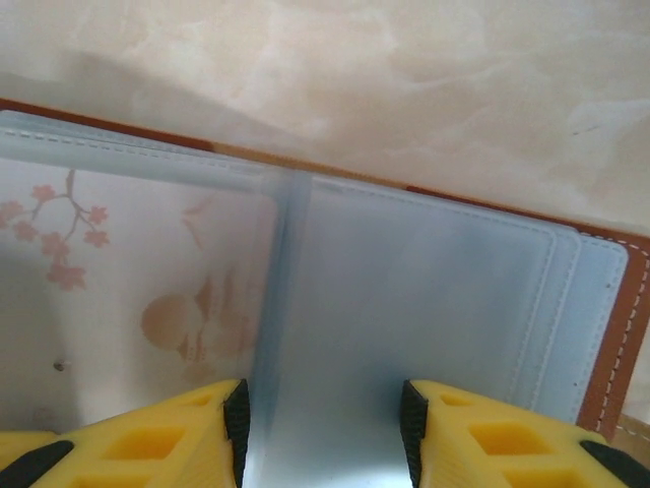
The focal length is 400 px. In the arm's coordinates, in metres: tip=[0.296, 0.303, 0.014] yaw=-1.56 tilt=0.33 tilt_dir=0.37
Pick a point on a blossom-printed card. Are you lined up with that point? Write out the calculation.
Blossom-printed card: pixel (134, 279)
Spot straight below the gripper: (327, 399)
Offset right in the picture ~ -0.045 m
Offset up in the picture ~ 0.028 m
Picture right, in the arm's axes = (cos(yaw), sin(yaw)) = (cos(-1.56), sin(-1.56)) = (0.011, -1.000)
Picture up, in the arm's axes = (-sin(yaw), cos(yaw)) = (1.000, 0.011)
Move = offset right * picture right + offset up * picture up = -0.045 * (0.011, -1.000) + 0.028 * (1.000, 0.011) = (0.028, 0.045) m
Goal = tip + move = (0.296, 0.303) + (0.028, 0.045) = (0.324, 0.348) m
Distance to move = sqrt(0.028**2 + 0.045**2) = 0.053 m
Lined up (within 0.02 m)? 0.053 >= 0.02, so no
